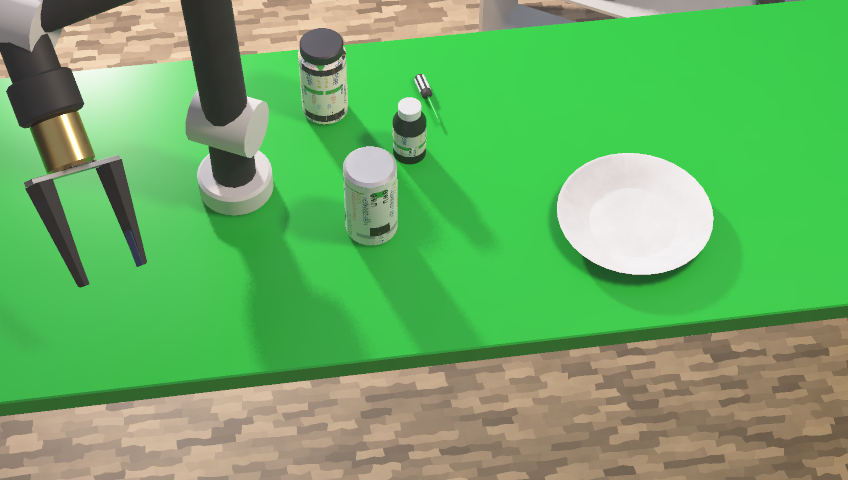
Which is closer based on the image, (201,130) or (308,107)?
(201,130)

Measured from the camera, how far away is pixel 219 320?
1923 millimetres

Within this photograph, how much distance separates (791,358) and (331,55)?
122.8 cm

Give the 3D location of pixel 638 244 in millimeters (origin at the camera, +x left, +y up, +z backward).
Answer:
(-271, -6, -1994)

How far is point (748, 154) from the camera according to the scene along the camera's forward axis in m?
2.093

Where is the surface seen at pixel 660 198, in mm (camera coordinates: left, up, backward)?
(-305, 54, -2040)

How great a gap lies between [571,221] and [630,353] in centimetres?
90.7

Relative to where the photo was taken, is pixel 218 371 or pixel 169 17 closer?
pixel 218 371

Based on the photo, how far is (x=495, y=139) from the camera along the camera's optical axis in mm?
2106

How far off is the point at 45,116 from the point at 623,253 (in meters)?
0.731

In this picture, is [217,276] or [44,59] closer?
[44,59]

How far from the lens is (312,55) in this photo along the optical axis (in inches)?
79.52

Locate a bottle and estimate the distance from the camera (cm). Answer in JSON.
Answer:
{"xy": [409, 132], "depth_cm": 202.8}

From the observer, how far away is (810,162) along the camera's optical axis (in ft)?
6.840

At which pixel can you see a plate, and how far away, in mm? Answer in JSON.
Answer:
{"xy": [635, 213], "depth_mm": 2025}

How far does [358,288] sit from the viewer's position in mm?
1954

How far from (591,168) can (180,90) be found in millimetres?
571

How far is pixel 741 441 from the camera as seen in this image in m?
2.748

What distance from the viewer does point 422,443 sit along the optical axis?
107.92 inches
